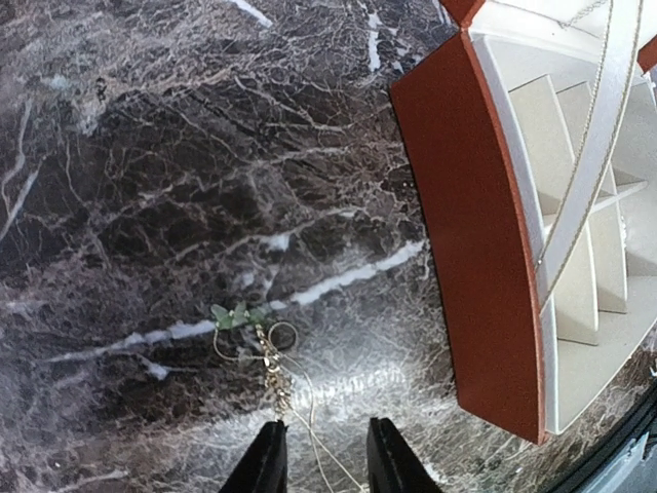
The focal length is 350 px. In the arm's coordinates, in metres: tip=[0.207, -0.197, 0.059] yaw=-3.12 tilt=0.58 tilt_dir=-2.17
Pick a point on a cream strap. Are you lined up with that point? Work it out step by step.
Cream strap: pixel (573, 205)
Spot straight below the gripper: (285, 383)
Error right in the image ≈ 0.071 m
Error up in the image ≈ 0.065 m
Image right, in the arm's axes = (cos(yaw), sin(yaw)) = (cos(-3.12), sin(-3.12)) = (-1.000, -0.022)
Image up, in the arm's axes = (-sin(yaw), cos(yaw)) = (0.022, -1.000)
Move = error right × image right + error up × image up = 0.071 × (-1.000, -0.022) + 0.065 × (0.022, -1.000) = (-0.070, -0.067) m
Target = tip + move = (0.207, -0.197) + (-0.070, -0.067) = (0.137, -0.264) m
Length of the move = √((-0.070)² + (-0.067)²) = 0.097 m
Lined up (within 0.02 m)? 0.097 ≥ 0.02, so no
